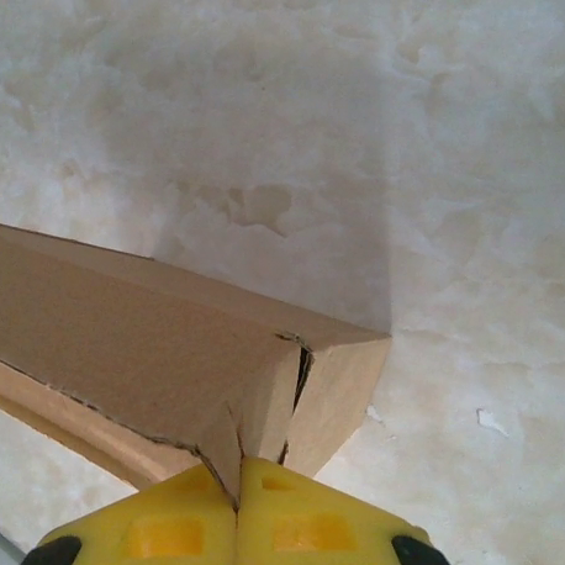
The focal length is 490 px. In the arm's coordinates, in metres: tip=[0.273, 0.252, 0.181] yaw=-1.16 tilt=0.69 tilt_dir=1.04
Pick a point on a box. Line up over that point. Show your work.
Box: pixel (159, 369)
Spot straight below the gripper: (377, 397)
Offset right in the image ≈ -0.007 m
Offset up in the image ≈ 0.022 m
Image right, in the arm's axes = (cos(yaw), sin(yaw)) = (cos(-1.16), sin(-1.16)) = (0.399, -0.917)
Image up, in the arm's axes = (-sin(yaw), cos(yaw)) = (0.917, 0.399)
Move = offset right * image right + offset up * image up = -0.007 * (0.399, -0.917) + 0.022 * (0.917, 0.399) = (0.017, 0.015) m
Target = tip + move = (0.273, 0.252) + (0.017, 0.015) = (0.290, 0.267) m
Length of the move = sqrt(0.017^2 + 0.015^2) = 0.023 m
Lined up before the move (within 0.02 m)? 0.023 >= 0.02, so no
